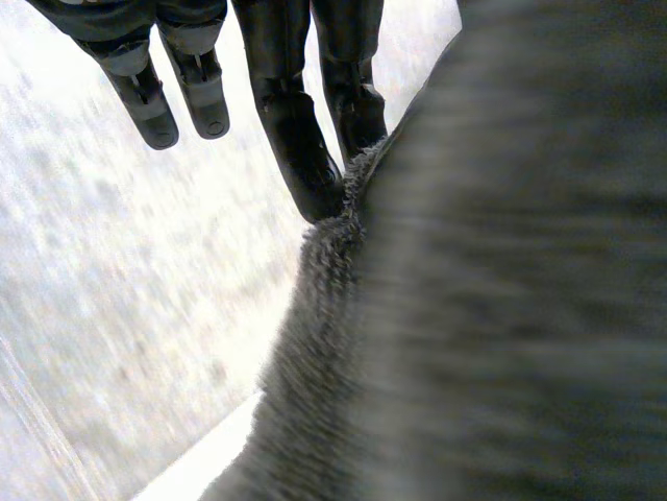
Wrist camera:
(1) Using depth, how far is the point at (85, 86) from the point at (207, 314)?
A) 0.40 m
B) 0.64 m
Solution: A
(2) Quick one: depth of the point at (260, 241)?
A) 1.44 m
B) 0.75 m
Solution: B
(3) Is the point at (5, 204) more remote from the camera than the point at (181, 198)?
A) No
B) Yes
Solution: A
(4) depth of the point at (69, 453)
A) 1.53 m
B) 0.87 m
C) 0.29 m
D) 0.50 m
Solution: D
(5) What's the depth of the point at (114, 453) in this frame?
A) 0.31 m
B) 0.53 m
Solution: B
